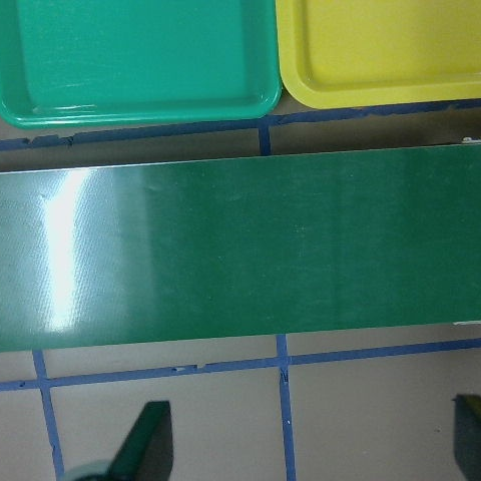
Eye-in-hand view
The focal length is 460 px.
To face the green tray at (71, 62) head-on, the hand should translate 197 mm to the left and 194 mm up.
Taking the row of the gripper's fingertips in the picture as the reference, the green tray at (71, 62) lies above it.
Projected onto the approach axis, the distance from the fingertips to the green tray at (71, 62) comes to 276 mm.
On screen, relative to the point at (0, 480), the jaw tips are higher.
